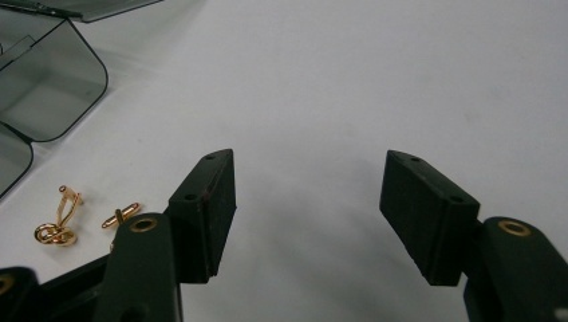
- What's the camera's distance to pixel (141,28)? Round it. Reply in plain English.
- The distance from the camera to pixel (141,28) is 0.22 meters.
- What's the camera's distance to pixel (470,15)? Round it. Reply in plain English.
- The distance from the camera to pixel (470,15) is 0.18 meters.
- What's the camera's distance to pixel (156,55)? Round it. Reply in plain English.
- The distance from the camera to pixel (156,55) is 0.20 meters.
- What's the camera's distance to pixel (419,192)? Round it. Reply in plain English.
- The distance from the camera to pixel (419,192) is 0.08 meters.
